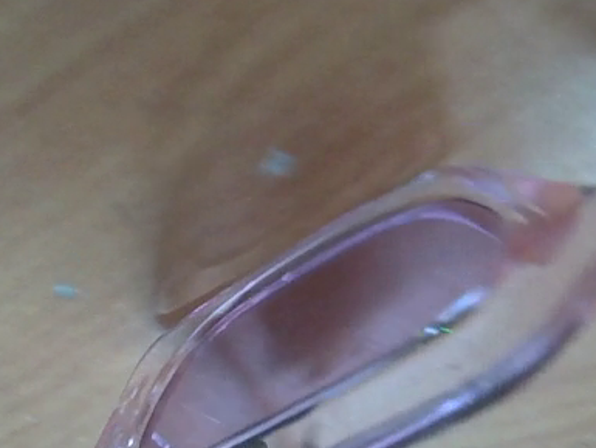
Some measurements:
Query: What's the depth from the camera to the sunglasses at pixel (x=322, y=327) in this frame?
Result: Approximately 9.5 cm.
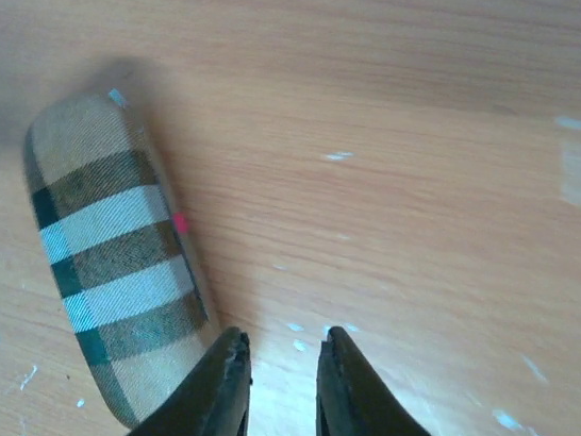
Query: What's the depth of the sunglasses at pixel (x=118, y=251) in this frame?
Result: Approximately 17.2 cm.
